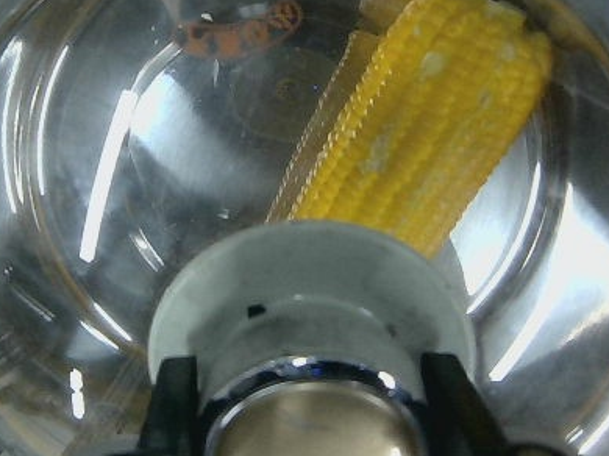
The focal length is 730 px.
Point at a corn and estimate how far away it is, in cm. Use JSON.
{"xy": [425, 135], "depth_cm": 22.1}
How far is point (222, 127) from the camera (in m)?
0.288
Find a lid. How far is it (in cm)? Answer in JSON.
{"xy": [35, 119], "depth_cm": 25.6}
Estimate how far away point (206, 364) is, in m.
0.150
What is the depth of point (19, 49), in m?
0.220
